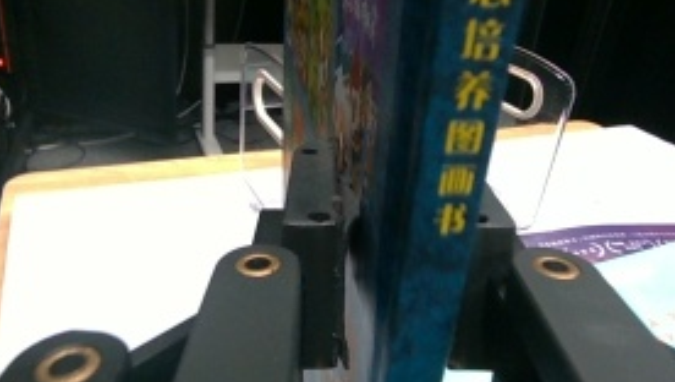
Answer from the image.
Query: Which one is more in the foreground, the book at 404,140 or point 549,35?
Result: the book at 404,140
